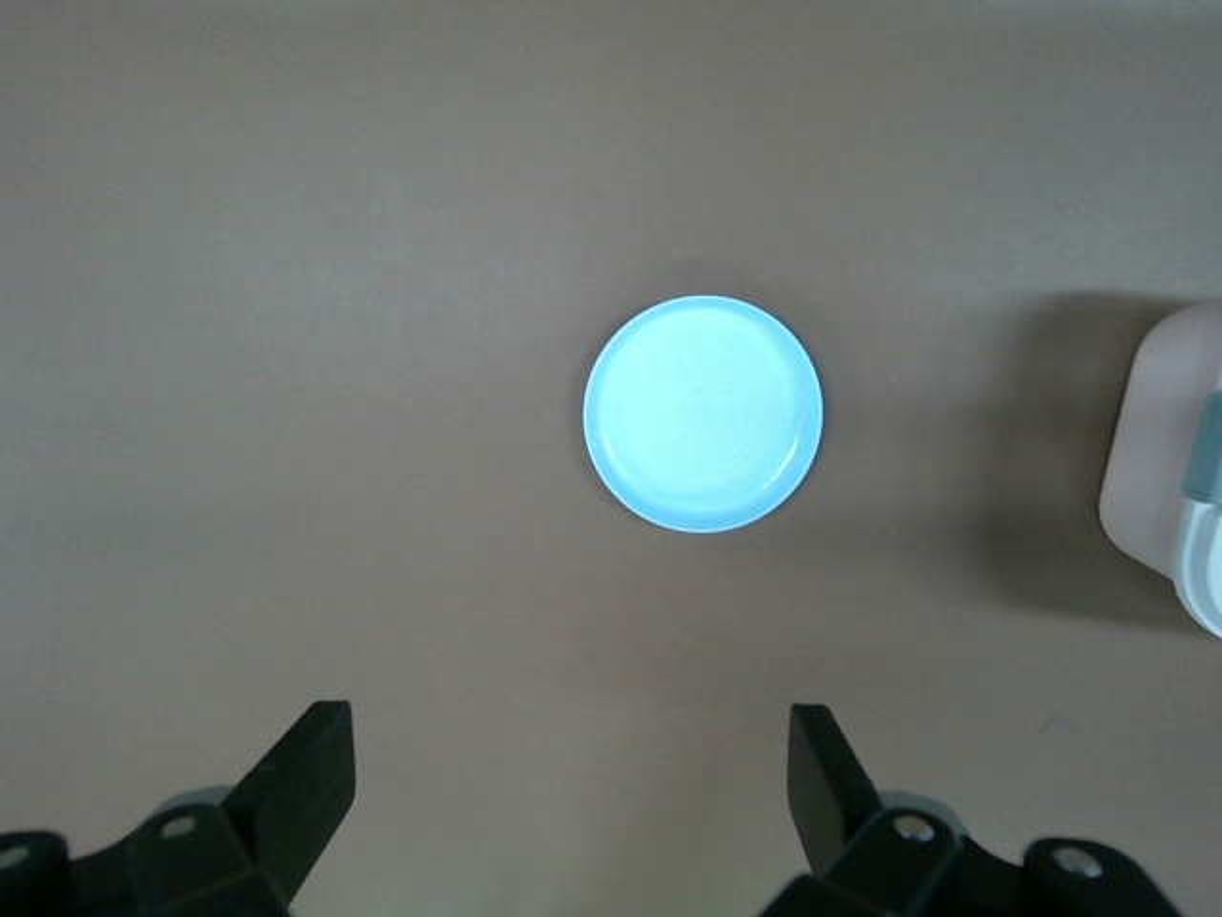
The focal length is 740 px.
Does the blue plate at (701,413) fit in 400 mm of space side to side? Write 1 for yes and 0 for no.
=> 1
